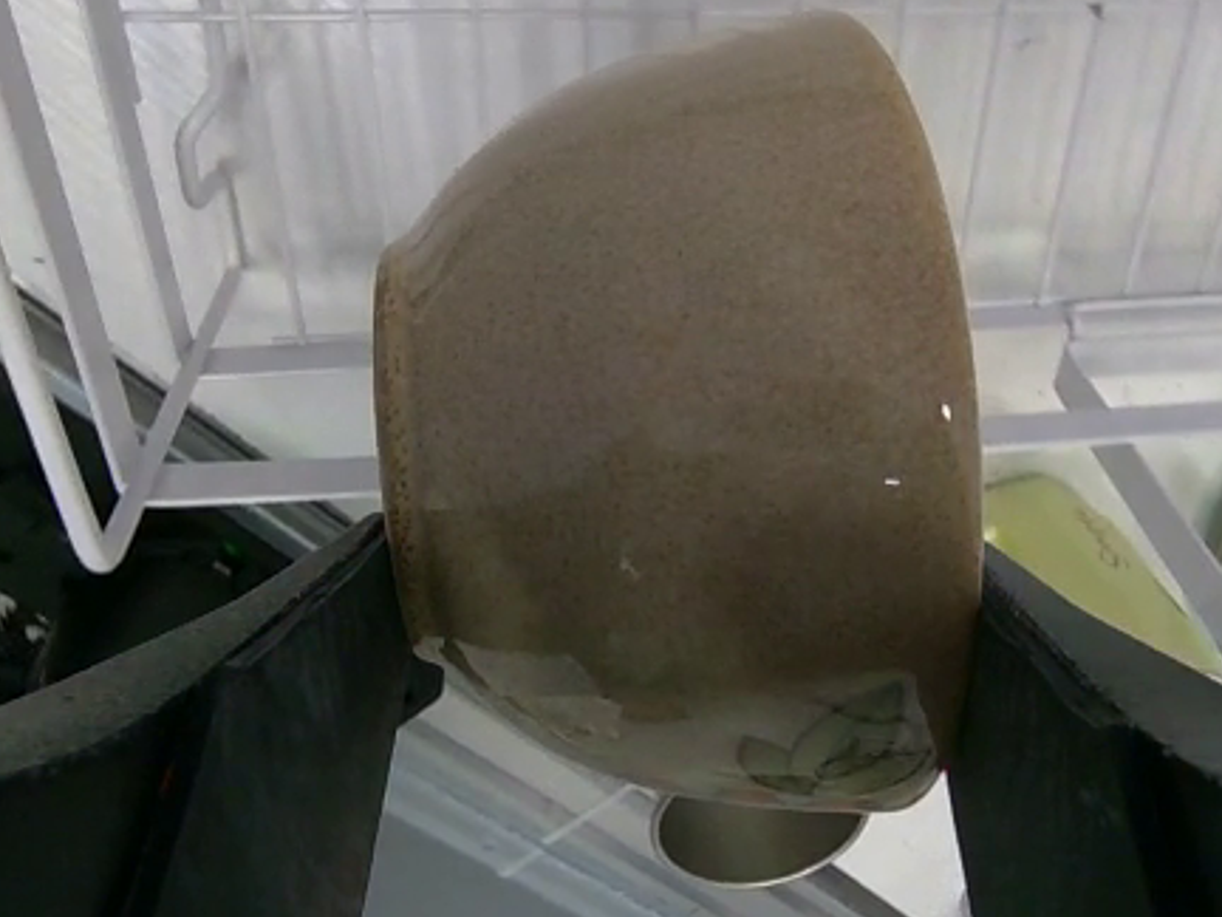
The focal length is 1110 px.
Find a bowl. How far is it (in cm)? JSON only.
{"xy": [683, 372], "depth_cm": 11.6}
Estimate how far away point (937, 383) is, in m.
0.11
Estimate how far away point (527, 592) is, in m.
0.12
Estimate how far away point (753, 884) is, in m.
0.41
